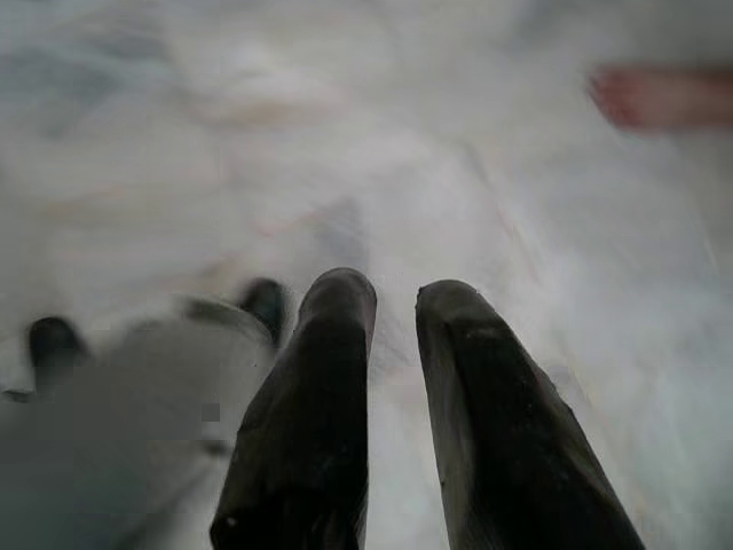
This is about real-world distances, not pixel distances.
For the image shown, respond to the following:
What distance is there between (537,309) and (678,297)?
267 millimetres

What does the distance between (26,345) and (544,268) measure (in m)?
0.72

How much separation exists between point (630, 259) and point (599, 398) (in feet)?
0.73

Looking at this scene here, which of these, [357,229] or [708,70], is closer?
[357,229]

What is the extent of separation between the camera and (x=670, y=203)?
0.78 m

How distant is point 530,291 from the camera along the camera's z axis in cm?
67.1

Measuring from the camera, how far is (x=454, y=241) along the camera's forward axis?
650 mm

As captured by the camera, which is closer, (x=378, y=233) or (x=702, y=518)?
(x=378, y=233)

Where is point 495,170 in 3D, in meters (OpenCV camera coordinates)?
(0.189, -0.140, 0.661)

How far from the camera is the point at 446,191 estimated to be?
2.120ft

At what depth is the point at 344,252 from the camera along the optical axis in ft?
2.12

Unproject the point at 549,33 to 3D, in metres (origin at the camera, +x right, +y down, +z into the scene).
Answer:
(0.317, -0.398, 0.785)

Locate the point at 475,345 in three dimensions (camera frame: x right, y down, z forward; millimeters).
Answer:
(16, 11, 67)

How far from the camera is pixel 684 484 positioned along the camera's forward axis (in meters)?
0.74

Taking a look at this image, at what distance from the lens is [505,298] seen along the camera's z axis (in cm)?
66.5

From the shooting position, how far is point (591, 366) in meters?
0.69

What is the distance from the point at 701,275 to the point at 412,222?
1.679 feet

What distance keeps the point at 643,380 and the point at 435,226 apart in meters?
0.41

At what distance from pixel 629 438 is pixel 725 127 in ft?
1.84

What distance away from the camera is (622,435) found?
712 millimetres
